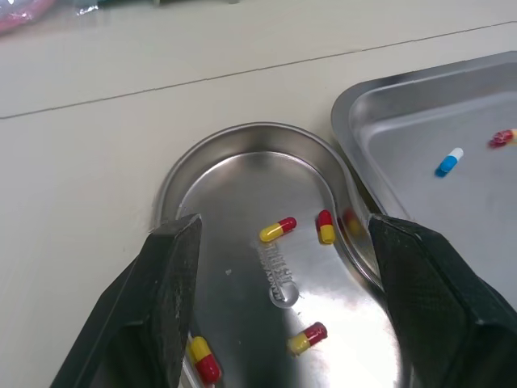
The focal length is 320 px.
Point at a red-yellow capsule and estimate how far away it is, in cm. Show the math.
Pixel: (286, 225)
Edges: (260, 238), (294, 221)
Size in the image = √((294 - 260)² + (238 - 221)²) = 38 px
True size ≈ 2.3 cm
Depth = focal length · true size / size in the image = 320 · 2.3 / 38 = 19.4 cm
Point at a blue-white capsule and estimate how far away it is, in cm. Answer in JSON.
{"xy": [451, 159], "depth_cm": 21.2}
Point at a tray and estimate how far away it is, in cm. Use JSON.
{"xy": [254, 175], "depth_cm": 21.4}
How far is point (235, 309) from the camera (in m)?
0.17
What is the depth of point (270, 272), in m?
0.18
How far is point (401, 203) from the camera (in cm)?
20.5
